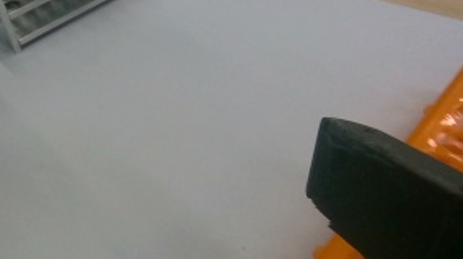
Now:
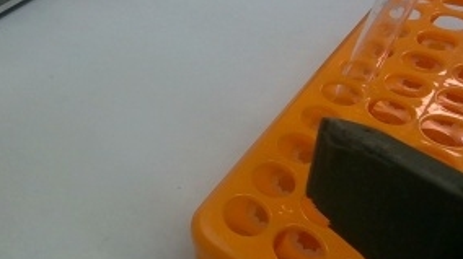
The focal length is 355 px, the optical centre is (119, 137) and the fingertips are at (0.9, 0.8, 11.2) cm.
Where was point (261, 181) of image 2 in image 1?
out of view
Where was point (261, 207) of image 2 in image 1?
out of view
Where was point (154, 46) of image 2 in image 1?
[208, 83]
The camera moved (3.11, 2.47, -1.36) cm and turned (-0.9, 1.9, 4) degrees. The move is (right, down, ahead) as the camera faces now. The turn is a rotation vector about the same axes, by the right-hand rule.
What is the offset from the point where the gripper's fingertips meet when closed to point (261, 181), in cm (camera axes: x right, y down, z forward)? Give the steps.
Same point in image 1: out of view, so can't triangulate
Estimated depth ~ 15.8 cm
Right of the camera = (x - centre x) * depth / focal length = (261 - 119) * 15.8 / 355 = 6.3 cm
Down from the camera = (y - centre y) * depth / focal length = (181 - 137) * 15.8 / 355 = 2.0 cm
Offset = (right, down, depth) - fingertips = (6.3, 2.0, 15.8) - (0.9, 0.8, 11.2) = (5.4, 1.2, 4.6) cm
If I closed now, would that point be between the fingertips? no
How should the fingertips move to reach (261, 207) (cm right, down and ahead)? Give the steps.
Same point in image 1: out of view, so can't triangulate
Estimated depth ~ 14.9 cm
Right of the camera = (x - centre x) * depth / focal length = (261 - 119) * 14.9 / 355 = 6.0 cm
Down from the camera = (y - centre y) * depth / focal length = (207 - 137) * 14.9 / 355 = 2.9 cm
Offset = (right, down, depth) - fingertips = (6.0, 2.9, 14.9) - (0.9, 0.8, 11.2) = (5.1, 2.1, 3.7) cm
If I closed now, would that point be between the fingertips? no
